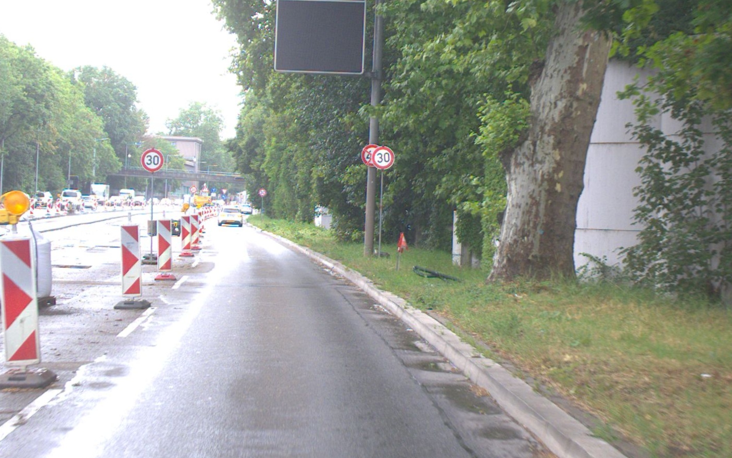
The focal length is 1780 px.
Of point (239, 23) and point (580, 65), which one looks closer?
point (580, 65)

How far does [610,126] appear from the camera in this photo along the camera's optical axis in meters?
31.4

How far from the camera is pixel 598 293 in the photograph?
25.2 meters

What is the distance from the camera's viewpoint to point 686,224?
27374 mm

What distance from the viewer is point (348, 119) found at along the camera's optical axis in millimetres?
54457

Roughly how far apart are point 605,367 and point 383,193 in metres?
41.9

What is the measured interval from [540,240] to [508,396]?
42.2 ft

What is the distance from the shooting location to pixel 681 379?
13.6m

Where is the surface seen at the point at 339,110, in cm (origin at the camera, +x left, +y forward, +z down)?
(85, 5638, -372)

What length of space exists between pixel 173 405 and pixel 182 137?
109 ft

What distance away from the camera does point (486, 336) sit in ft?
59.5

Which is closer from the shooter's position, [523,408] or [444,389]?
[523,408]

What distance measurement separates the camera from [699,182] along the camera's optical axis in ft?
85.8

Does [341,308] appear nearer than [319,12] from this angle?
Yes

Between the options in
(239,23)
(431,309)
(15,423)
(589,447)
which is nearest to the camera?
(589,447)

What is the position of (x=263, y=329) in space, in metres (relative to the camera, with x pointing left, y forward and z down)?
(1.24, 21.55, 1.21)

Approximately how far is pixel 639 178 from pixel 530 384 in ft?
57.2

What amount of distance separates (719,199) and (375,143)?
2173 centimetres

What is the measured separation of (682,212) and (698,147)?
4.24 ft

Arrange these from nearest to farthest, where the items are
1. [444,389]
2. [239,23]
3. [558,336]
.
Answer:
[444,389]
[558,336]
[239,23]

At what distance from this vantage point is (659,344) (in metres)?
17.5

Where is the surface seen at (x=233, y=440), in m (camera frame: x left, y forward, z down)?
(0.85, 11.39, 1.34)

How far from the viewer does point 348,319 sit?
23853mm
